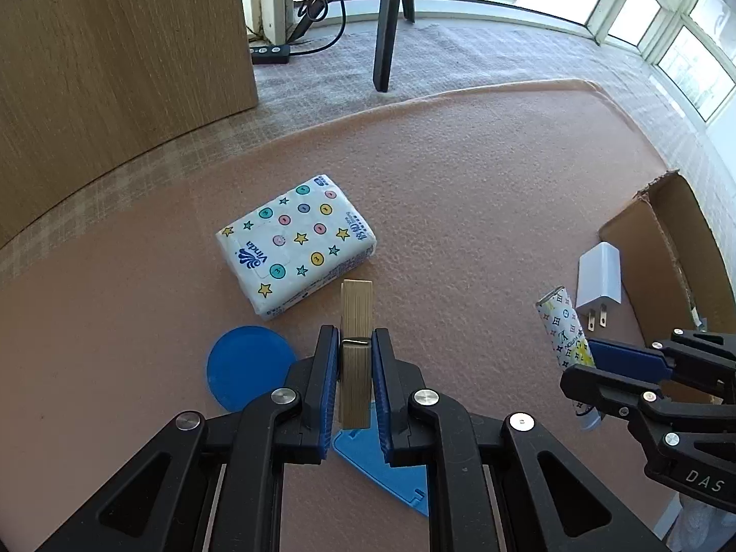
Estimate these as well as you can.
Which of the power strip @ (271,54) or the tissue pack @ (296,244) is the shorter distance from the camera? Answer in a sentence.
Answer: That would be the tissue pack.
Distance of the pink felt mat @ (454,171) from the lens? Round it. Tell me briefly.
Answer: Somewhere near 9 in.
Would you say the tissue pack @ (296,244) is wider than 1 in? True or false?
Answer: True
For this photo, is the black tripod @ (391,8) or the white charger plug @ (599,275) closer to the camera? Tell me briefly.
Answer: Should be the white charger plug.
